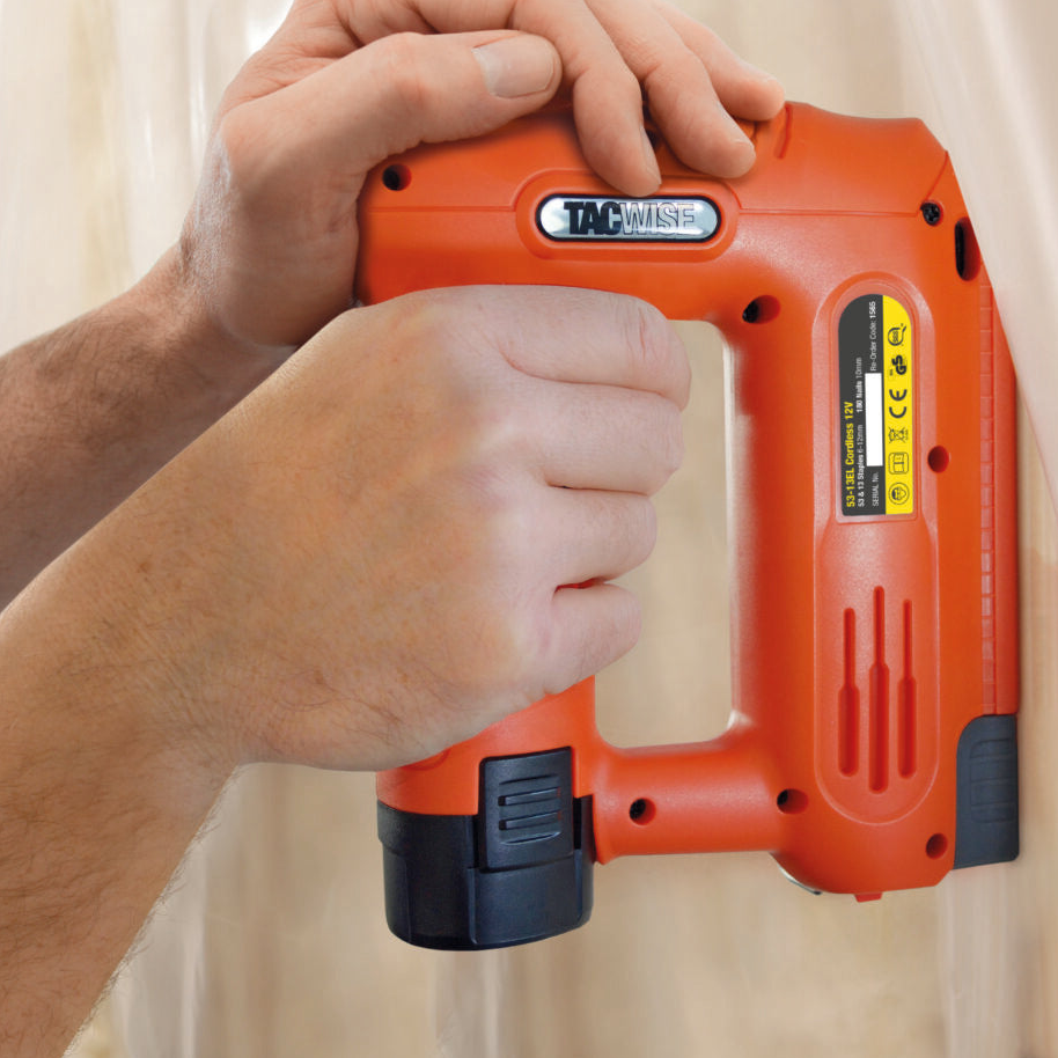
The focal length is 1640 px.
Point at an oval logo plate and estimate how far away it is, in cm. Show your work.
Location: (629, 218)
Edges: (535, 218), (720, 219)
Size in the image = √((720 - 535)² + (219 - 218)²) = 185 px
True size ≈ 4.2 cm
Distance = focal length × true size / size in the image = 1640 × 4.2 / 185 = 37.2 cm
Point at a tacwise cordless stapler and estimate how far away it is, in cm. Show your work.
Location: (803, 527)
Edges: (734, 846), (783, 110)
Size in the image = √((783 - 734)² + (846 - 110)²) = 738 px
True size ≈ 17.8 cm
Distance = focal length × true size / size in the image = 1640 × 17.8 / 738 = 39.6 cm
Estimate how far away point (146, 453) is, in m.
0.487
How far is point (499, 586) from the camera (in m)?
0.356
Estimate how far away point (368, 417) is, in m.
0.361
